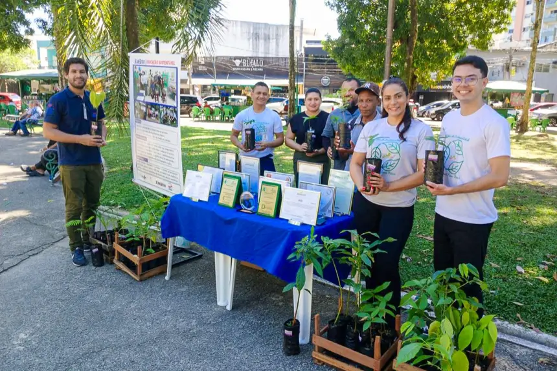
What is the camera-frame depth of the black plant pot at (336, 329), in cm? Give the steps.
Edge pixels: (340, 317), (340, 344)
Actual span parallel to the image plane ≈ 17.8 cm
Span in pixels = 344 − 317 = 27 px
Focal length ≈ 430 px
Distance = focal length × actual span ÷ span in pixels = 430 × 17.8 ÷ 27 = 283.5 cm
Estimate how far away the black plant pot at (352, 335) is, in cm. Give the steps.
Edge pixels: (352, 325), (349, 348)
Actual span parallel to the image plane ≈ 14.6 cm
Span in pixels = √((352 − 349)² + (348 − 325)²) = 23 px
Distance = focal length × actual span ÷ span in pixels = 430 × 14.6 ÷ 23 = 273.0 cm
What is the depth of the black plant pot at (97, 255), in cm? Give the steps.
Edge pixels: (95, 244), (98, 267)
Actual span parallel to the image plane ≈ 24.1 cm
Span in pixels = √((98 − 95)² + (267 − 244)²) = 23 px
Distance = focal length × actual span ÷ span in pixels = 430 × 24.1 ÷ 23 = 450.6 cm
